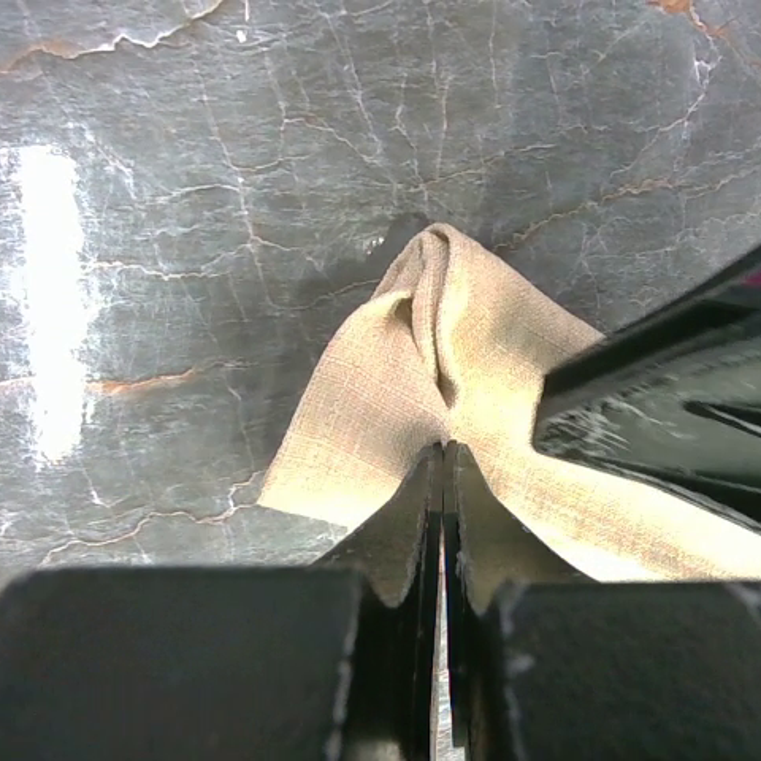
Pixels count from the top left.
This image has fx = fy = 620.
How far ahead, along the approach direction, is the cloth at 444,357 from the gripper fingers? -> It's 0.7 inches.
